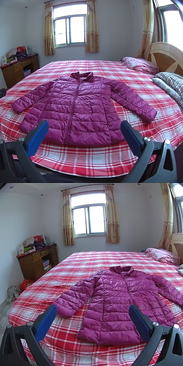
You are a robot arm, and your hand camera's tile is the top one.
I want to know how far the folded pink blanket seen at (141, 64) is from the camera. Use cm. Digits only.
107.7
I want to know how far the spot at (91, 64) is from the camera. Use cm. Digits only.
129.4
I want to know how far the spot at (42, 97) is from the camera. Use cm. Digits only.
47.7
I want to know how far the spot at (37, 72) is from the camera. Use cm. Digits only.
99.3
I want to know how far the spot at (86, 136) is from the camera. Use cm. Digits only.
28.1
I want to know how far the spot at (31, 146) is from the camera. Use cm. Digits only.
5.7
